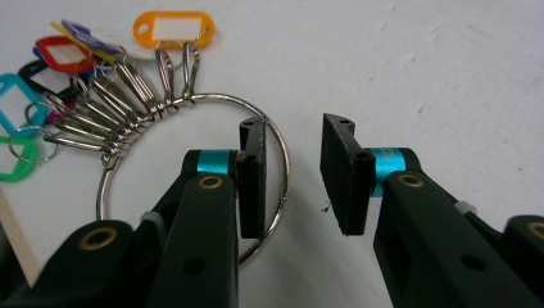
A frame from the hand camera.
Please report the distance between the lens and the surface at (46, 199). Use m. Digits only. 0.12
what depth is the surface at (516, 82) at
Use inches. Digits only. 5
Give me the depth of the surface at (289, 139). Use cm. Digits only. 13
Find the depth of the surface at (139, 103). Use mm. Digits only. 145
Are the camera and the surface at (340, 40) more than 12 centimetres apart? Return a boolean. True
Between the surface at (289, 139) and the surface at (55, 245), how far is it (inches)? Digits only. 4
